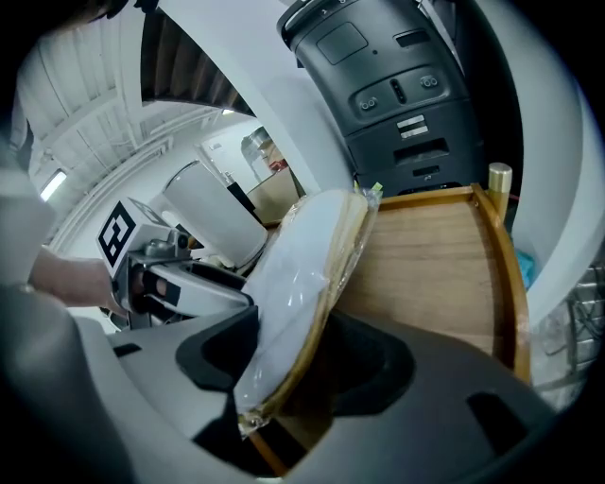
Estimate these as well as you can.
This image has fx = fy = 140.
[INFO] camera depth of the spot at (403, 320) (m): 0.082
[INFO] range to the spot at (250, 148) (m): 1.631
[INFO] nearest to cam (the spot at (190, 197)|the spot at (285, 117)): spot at (190, 197)
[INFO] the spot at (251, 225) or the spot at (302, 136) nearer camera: spot at (251, 225)
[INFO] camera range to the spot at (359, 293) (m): 0.120
